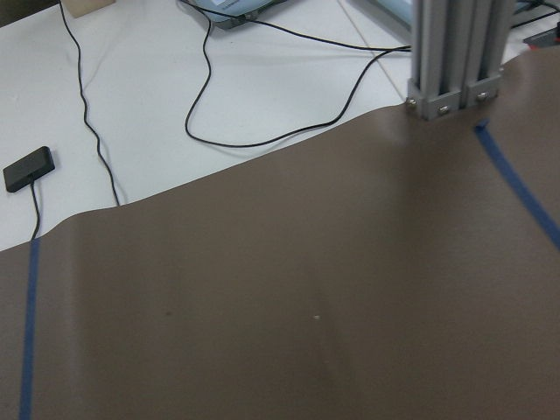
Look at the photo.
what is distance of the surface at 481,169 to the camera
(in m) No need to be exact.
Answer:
0.31 metres
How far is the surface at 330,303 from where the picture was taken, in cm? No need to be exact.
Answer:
29 centimetres
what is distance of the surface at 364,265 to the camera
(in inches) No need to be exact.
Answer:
12 inches
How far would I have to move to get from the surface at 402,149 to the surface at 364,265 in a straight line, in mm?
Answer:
109 millimetres
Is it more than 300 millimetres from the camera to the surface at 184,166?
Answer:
yes
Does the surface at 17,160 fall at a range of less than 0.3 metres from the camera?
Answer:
no
